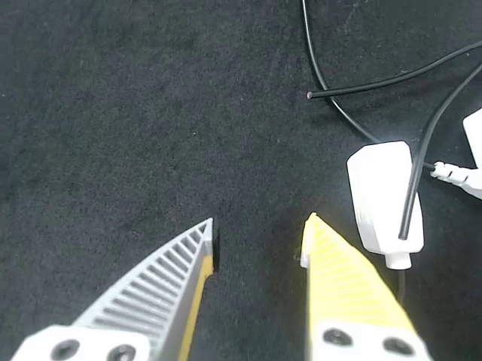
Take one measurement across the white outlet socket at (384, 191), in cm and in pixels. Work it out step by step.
True span ≈ 5.7 cm
Endpoints: (376, 143), (397, 269)
Span in the image = √((397 − 376)² + (269 − 143)²) = 128 px
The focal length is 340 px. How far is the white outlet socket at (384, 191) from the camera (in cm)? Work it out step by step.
Distance from the camera = focal length × true span / span in the image = 340 × 5.7 / 128 = 15.1 cm
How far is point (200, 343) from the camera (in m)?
0.164
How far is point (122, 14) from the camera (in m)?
0.197
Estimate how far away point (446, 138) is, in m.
0.180
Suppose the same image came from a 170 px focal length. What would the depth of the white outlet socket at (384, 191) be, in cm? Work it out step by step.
Distance from the camera = focal length × true span / span in the image = 170 × 5.7 / 128 = 7.6 cm
